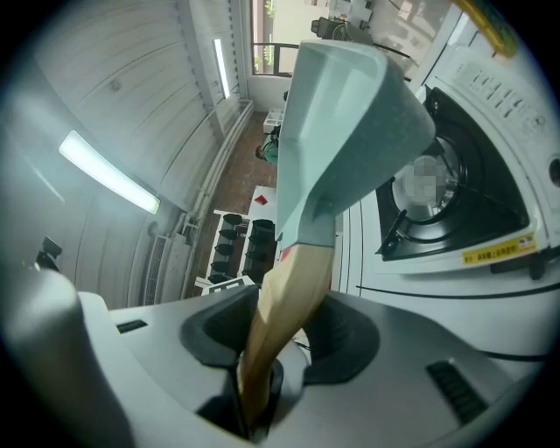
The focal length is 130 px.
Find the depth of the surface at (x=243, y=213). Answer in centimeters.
The camera is 249.9 centimeters from the surface at (x=243, y=213).
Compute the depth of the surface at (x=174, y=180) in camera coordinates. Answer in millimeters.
The depth is 1790 millimeters.
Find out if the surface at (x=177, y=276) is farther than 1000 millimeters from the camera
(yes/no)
Yes.
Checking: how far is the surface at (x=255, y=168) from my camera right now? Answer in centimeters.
Estimated at 284.6 centimeters.
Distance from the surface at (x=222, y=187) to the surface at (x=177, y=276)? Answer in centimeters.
Around 193.1 centimeters, point to point.
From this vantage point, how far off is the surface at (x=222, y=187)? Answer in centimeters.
I'd estimate 264.9 centimeters.
